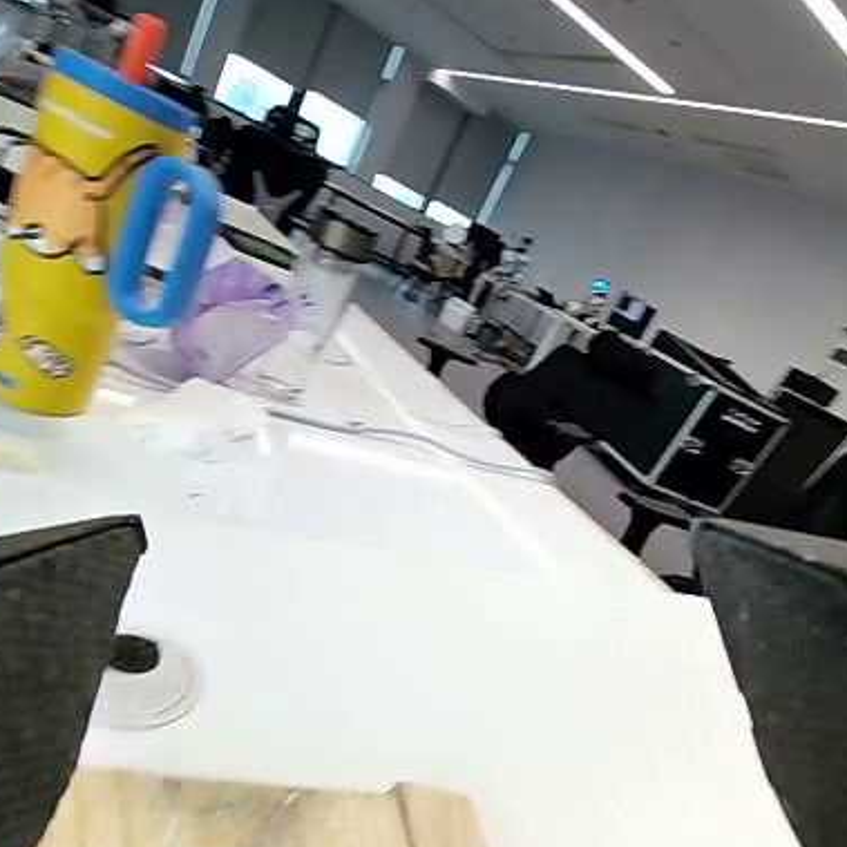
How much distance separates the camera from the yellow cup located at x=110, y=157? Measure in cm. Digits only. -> 38.2
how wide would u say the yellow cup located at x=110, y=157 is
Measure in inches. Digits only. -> 4.5
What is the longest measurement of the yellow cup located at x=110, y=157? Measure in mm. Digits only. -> 205
